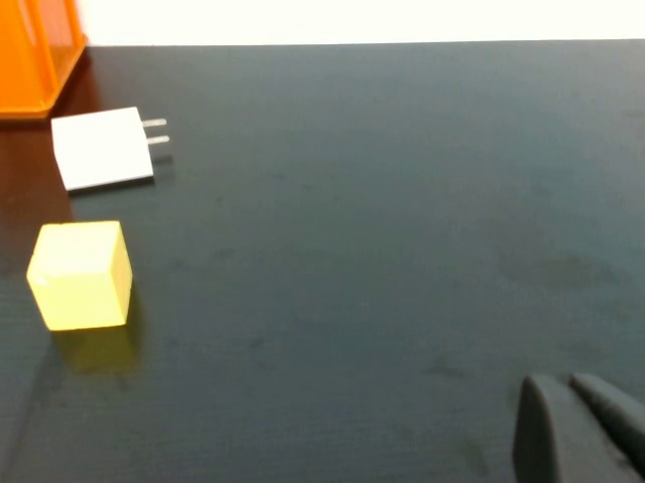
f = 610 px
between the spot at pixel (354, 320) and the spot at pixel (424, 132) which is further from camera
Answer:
The spot at pixel (424, 132)
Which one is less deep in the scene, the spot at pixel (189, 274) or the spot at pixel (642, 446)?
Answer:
The spot at pixel (642, 446)
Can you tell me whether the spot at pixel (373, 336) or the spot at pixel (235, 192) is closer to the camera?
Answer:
The spot at pixel (373, 336)
